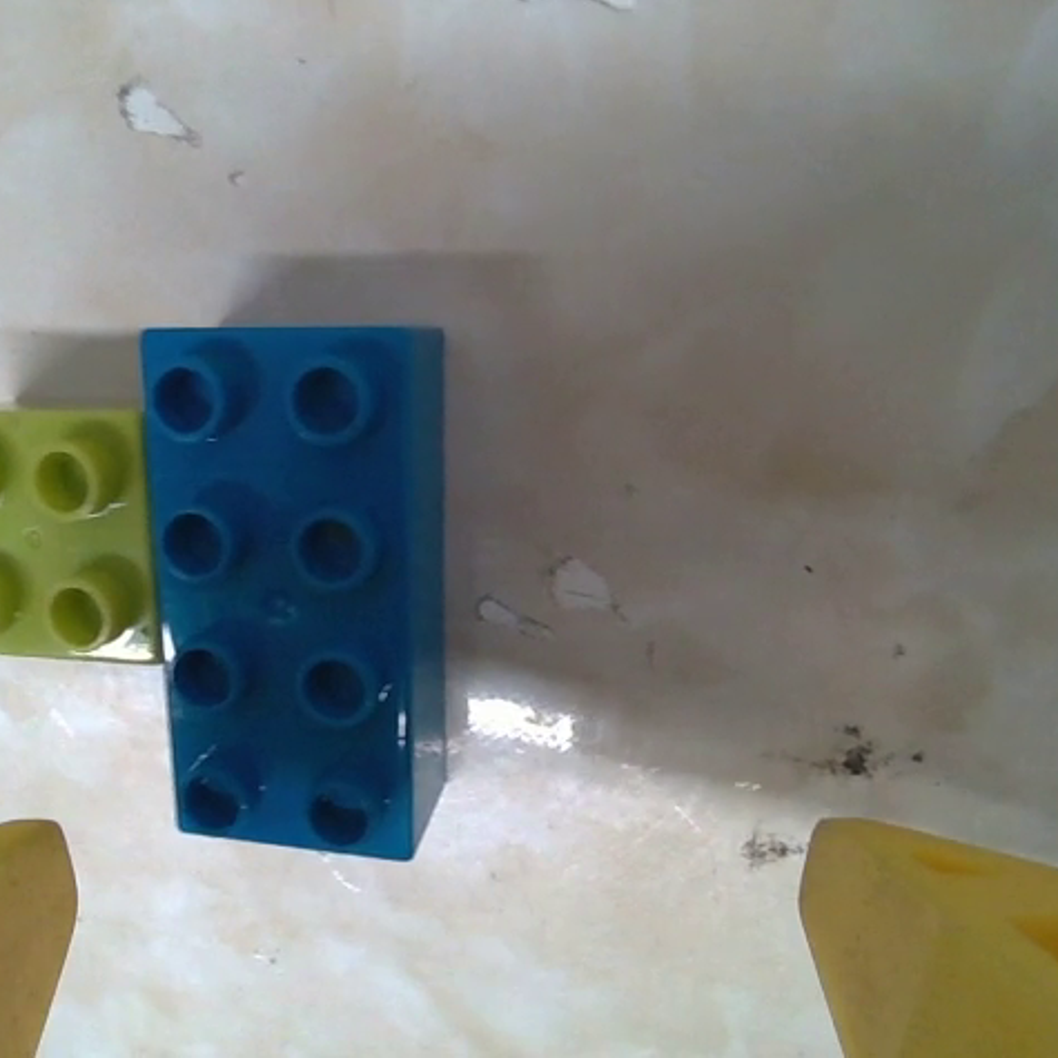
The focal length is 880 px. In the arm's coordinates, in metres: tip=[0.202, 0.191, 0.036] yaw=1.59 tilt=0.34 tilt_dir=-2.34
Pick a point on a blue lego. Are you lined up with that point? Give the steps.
Blue lego: pixel (304, 580)
Where the gripper would land: (487, 747)
Error right in the image ≈ -0.017 m
Error up in the image ≈ 0.028 m
Image right, in the arm's axes = (cos(yaw), sin(yaw)) = (cos(1.59), sin(1.59)) = (-0.019, 1.000)
Image up, in the arm's axes = (-sin(yaw), cos(yaw)) = (-1.000, -0.019)
Move = error right × image right + error up × image up = -0.017 × (-0.019, 1.000) + 0.028 × (-1.000, -0.019) = (-0.028, -0.018) m
Target = tip + move = (0.202, 0.191) + (-0.028, -0.018) = (0.174, 0.173) m
Distance to move = √((-0.028)² + (-0.018)²) = 0.033 m
Lined up (within 0.02 m)? 0.033 ≥ 0.02, so no
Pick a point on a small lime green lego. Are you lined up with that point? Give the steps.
Small lime green lego: pixel (36, 535)
Where the gripper would land: (487, 747)
Error right in the image ≈ -0.052 m
Error up in the image ≈ 0.032 m
Image right, in the arm's axes = (cos(yaw), sin(yaw)) = (cos(1.59), sin(1.59)) = (-0.019, 1.000)
Image up, in the arm's axes = (-sin(yaw), cos(yaw)) = (-1.000, -0.019)
Move = error right × image right + error up × image up = -0.052 × (-0.019, 1.000) + 0.032 × (-1.000, -0.019) = (-0.031, -0.053) m
Target = tip + move = (0.202, 0.191) + (-0.031, -0.053) = (0.171, 0.138) m
Distance to move = √((-0.031)² + (-0.053)²) = 0.061 m
Lined up (within 0.02 m)? 0.061 ≥ 0.02, so no
